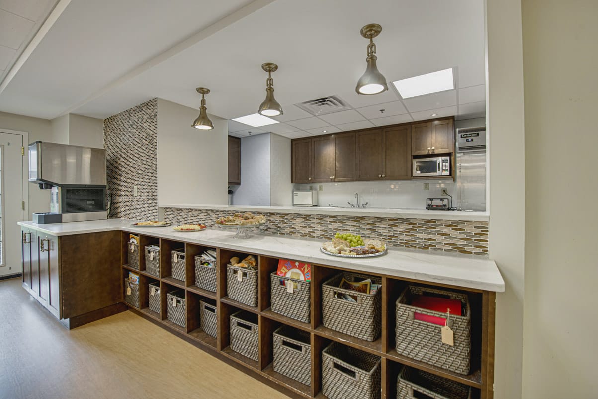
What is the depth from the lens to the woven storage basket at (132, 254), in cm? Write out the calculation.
Edge pixels: (133, 243), (133, 268)
Real span parallel to the image plane ~ 24.9 cm
Span in the image = 268 - 243 = 25 px
Focal length ~ 260 px
Depth = focal length * real span / span in the image = 260 * 24.9 / 25 = 259.0 cm
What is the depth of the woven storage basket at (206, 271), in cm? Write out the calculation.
Edge pixels: (202, 254), (202, 289)
Real span parallel to the image plane ~ 27.2 cm
Span in the image = 289 - 254 = 35 px
Depth = focal length * real span / span in the image = 260 * 27.2 / 35 = 202.1 cm
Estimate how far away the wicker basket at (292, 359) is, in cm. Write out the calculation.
Edge pixels: (292, 327), (292, 379)
Real span parallel to the image plane ~ 31.8 cm
Span in the image = 379 - 327 = 52 px
Depth = focal length * real span / span in the image = 260 * 31.8 / 52 = 159.0 cm
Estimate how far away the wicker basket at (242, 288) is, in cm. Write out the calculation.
Edge pixels: (227, 264), (256, 306)
Real span parallel to the image plane ~ 34.8 cm
Span in the image = sqrt((256 - 227)**2 + (306 - 264)**2) = 51 px
Depth = focal length * real span / span in the image = 260 * 34.8 / 51 = 177.4 cm
